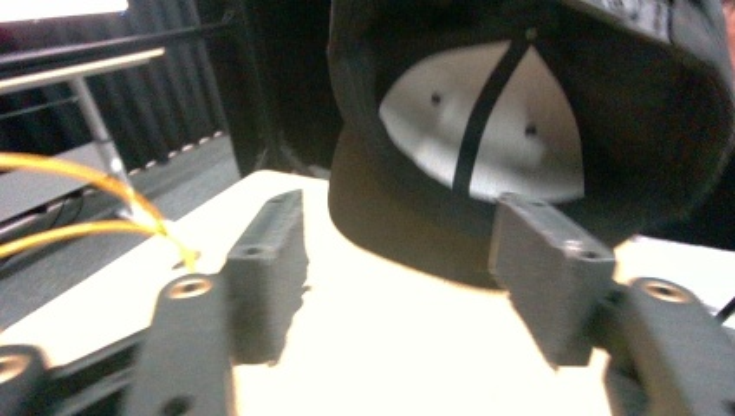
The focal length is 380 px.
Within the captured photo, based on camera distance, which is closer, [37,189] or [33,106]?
[37,189]

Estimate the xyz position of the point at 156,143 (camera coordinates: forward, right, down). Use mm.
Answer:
(2256, -1271, -396)

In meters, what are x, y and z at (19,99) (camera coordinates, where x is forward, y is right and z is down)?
(1.586, -1.475, -0.462)

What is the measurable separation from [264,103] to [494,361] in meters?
1.364

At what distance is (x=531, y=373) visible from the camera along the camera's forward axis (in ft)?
1.054

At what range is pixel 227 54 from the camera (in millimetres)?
1339

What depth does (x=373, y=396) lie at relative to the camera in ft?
1.028

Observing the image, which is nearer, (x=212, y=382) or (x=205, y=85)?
(x=212, y=382)

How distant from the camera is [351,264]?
46.1 centimetres

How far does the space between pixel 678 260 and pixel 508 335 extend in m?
0.232

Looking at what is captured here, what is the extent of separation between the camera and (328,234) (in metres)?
0.519

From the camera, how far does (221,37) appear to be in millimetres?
1294

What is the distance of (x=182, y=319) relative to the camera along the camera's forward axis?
61 mm

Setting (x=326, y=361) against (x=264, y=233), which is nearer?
(x=264, y=233)

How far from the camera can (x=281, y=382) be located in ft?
1.081

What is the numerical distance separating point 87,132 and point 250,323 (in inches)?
89.17

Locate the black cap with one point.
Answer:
[538,130]

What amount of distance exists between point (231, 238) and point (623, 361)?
517 mm
